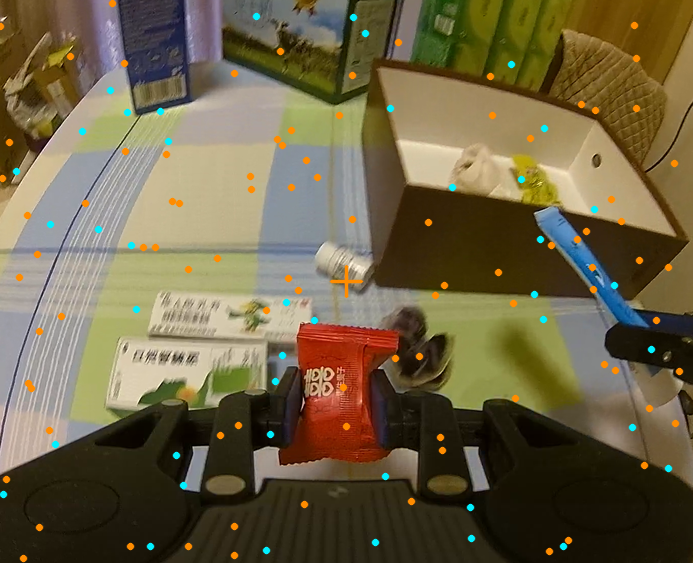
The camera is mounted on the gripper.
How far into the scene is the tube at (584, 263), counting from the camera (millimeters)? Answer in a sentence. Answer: The distance from the camera to the tube at (584, 263) is 179 millimeters.
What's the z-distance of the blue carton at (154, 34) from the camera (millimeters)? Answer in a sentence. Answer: The z-distance from the camera to the blue carton at (154, 34) is 377 millimeters.
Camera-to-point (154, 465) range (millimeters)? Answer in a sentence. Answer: The estimated depth of point (154, 465) from the camera is 60 millimeters.
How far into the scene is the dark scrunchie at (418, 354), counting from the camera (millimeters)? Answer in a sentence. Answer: The camera is separated from the dark scrunchie at (418, 354) by 268 millimeters.
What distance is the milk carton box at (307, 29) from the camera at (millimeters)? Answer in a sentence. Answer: The milk carton box at (307, 29) is at a depth of 451 millimeters.
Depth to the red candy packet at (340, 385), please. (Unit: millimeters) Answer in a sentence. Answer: The red candy packet at (340, 385) has a depth from the camera of 140 millimeters.
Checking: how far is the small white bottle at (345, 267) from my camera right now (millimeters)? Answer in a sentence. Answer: The small white bottle at (345, 267) sits 324 millimeters from the camera.
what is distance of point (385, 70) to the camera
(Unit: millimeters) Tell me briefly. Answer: The picture puts point (385, 70) at a depth of 399 millimeters.
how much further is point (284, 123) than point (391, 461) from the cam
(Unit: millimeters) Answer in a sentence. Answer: Point (284, 123) sits deeper in the scene than point (391, 461), by 238 millimeters.
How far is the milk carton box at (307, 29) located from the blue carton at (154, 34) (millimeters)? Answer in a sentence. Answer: The blue carton at (154, 34) lies at a distance from the milk carton box at (307, 29) of about 214 millimeters.
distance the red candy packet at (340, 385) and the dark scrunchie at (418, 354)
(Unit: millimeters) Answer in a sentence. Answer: distance from the red candy packet at (340, 385) to the dark scrunchie at (418, 354) is roughly 140 millimeters
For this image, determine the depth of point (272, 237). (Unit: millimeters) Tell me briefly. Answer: Looking through the camera, point (272, 237) is about 360 millimeters away.
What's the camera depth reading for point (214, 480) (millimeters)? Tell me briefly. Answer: Point (214, 480) appears at a camera distance of 60 millimeters.
